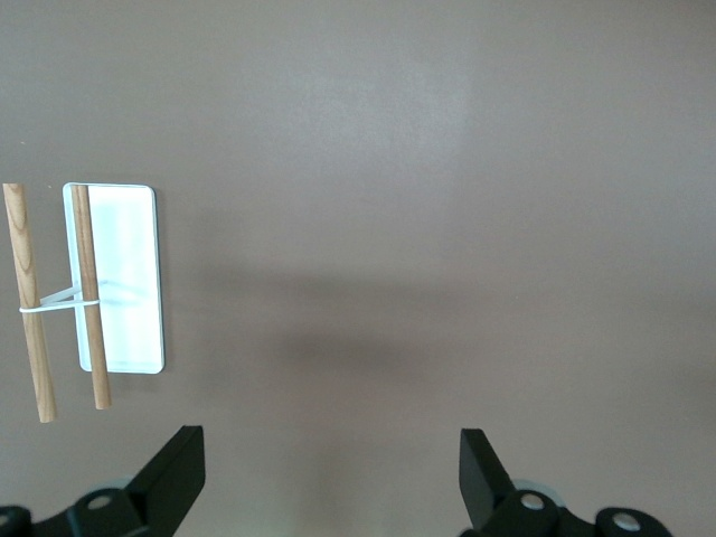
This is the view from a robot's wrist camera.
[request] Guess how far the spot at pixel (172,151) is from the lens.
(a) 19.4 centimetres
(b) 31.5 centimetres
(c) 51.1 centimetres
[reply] c
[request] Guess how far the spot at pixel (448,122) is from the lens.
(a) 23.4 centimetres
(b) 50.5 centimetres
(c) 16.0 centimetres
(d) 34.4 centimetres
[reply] b
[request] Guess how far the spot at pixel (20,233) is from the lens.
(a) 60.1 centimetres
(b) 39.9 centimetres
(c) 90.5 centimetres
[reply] b
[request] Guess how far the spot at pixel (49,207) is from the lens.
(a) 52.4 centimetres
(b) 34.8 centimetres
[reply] a
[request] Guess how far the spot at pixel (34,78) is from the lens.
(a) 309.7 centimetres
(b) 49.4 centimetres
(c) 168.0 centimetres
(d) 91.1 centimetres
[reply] b
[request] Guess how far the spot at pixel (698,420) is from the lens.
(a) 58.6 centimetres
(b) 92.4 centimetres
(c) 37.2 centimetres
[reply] a
